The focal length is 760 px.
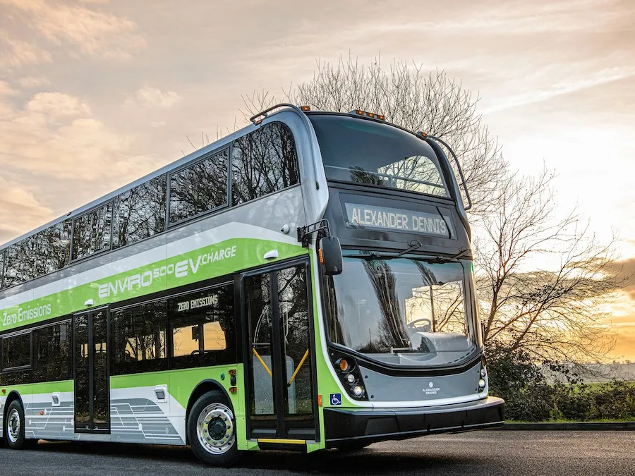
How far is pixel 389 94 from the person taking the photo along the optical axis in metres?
25.0

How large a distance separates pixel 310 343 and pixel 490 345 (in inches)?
527

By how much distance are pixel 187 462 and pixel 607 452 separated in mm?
5940

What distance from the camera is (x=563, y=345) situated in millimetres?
21005

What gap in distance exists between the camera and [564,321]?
21.2 metres

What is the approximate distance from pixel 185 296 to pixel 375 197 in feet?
11.7

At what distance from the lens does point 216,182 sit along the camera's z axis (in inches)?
433

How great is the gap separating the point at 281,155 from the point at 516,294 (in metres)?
13.6

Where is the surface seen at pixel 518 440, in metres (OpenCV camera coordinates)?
(3.42, 3.44, 13.00)

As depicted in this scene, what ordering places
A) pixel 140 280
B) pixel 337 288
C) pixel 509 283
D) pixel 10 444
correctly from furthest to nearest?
pixel 509 283
pixel 10 444
pixel 140 280
pixel 337 288

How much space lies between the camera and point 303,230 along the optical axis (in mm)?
9032

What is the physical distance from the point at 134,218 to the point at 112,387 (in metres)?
2.95

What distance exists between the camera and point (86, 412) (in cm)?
1361

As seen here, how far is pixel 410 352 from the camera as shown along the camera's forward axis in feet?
29.5

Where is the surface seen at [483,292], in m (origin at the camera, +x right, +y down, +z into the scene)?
(4.78, 1.56, 21.99)

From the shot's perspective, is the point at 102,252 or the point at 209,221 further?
the point at 102,252

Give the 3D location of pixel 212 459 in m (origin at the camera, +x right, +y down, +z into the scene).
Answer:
(-1.44, 3.05, 10.35)

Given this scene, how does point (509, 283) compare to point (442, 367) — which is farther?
point (509, 283)

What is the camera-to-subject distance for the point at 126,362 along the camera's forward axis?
41.3ft

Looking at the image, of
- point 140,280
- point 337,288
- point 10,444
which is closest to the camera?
point 337,288

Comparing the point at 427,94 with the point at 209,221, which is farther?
the point at 427,94

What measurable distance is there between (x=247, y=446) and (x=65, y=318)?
20.7 feet

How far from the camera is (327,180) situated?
9067 mm
